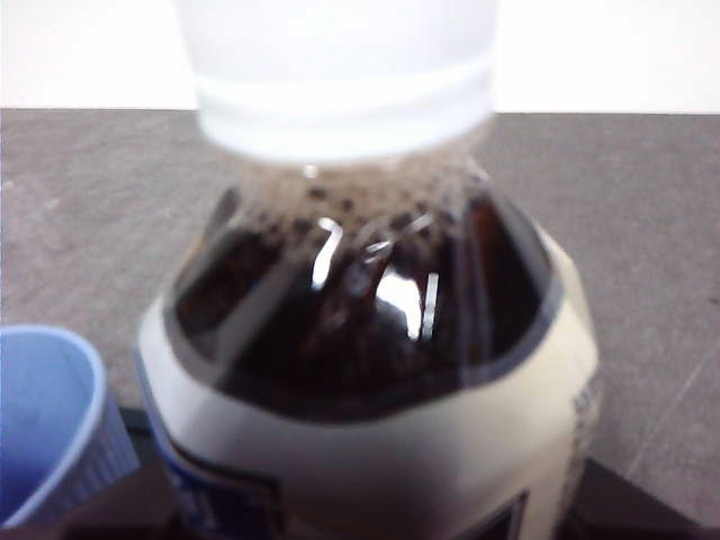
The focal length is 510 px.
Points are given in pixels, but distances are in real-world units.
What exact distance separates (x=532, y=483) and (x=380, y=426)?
0.034m

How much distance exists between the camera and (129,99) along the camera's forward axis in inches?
24.61

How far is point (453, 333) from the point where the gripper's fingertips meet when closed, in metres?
0.043

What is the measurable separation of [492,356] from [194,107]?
0.561 m

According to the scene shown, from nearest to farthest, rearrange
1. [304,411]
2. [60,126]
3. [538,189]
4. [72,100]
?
[304,411] < [538,189] < [60,126] < [72,100]

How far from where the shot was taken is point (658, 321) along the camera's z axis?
0.956 ft

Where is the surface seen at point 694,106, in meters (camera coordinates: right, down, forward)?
(0.326, -0.162, 0.508)

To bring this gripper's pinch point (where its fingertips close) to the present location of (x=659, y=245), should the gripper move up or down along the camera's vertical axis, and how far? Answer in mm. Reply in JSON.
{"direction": "up", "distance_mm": 45}

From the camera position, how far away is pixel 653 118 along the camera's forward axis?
0.518 metres

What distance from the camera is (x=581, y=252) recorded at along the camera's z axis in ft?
1.145

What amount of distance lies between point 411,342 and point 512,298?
9.7 centimetres

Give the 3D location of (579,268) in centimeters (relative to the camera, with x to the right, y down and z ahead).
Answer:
(13.9, 0.0, 33.5)

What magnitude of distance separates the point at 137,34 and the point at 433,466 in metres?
0.651

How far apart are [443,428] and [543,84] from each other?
0.529m

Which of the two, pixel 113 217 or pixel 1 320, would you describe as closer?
pixel 1 320

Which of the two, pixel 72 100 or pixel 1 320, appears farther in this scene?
pixel 72 100

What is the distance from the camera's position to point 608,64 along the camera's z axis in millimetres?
501

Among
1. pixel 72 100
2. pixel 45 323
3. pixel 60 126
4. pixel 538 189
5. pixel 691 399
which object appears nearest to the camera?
pixel 691 399

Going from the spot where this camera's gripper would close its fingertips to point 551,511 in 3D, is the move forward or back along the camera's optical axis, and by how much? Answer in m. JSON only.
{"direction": "back", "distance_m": 0.051}

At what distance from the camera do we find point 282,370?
8.29 inches

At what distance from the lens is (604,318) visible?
0.296 meters

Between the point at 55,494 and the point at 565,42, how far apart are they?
538 mm

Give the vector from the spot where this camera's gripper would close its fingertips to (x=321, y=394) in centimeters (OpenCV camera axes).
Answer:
(-1.5, 0.8, 2.8)

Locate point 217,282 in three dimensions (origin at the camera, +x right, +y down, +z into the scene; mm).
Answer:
(-71, 7, 237)

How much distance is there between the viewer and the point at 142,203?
0.441m

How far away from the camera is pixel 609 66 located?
0.502 m

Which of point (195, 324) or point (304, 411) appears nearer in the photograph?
point (304, 411)
